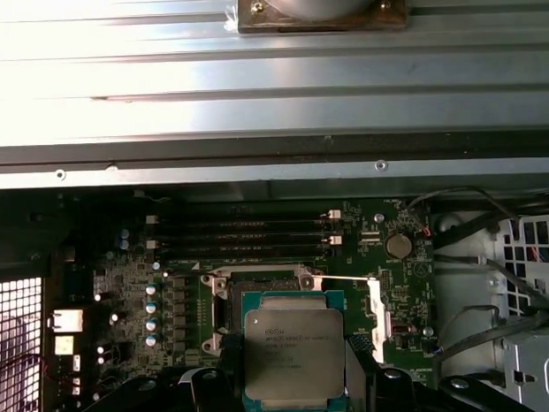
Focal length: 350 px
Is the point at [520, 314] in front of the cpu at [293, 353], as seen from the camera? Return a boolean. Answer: False
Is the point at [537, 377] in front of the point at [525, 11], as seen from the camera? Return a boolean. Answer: True
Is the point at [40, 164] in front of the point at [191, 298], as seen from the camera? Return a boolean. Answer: True
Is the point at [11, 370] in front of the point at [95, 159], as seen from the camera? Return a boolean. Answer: False
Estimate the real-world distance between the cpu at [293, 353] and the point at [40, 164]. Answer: 5.3 in.
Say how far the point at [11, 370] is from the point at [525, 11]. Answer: 19.7 in.
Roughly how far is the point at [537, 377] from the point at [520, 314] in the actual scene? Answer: 3.5 in.
